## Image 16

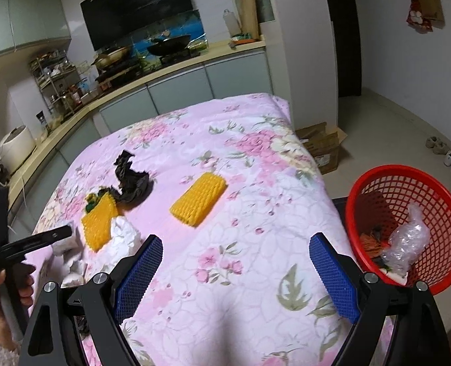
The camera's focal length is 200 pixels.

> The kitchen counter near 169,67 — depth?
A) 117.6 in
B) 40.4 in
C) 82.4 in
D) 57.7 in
B) 40.4 in
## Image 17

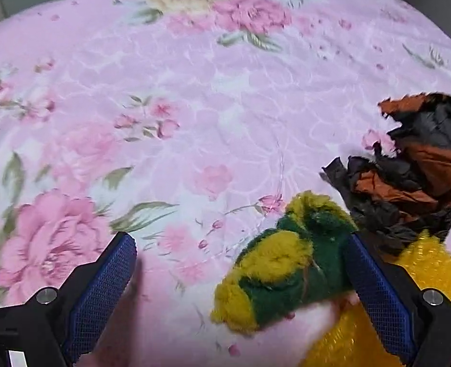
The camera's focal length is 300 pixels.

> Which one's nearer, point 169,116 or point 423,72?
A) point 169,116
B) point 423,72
A) point 169,116
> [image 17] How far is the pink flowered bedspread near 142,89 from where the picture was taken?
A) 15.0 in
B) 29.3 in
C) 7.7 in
C) 7.7 in
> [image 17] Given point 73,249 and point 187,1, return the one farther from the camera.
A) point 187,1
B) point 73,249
A) point 187,1
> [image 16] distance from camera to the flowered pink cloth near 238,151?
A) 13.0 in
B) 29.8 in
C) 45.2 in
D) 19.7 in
A) 13.0 in
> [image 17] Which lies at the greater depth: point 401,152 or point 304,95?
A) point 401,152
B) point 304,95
B) point 304,95
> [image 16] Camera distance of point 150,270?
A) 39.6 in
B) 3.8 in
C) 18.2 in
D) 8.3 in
B) 3.8 in
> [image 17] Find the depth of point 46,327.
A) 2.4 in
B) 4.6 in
A) 2.4 in
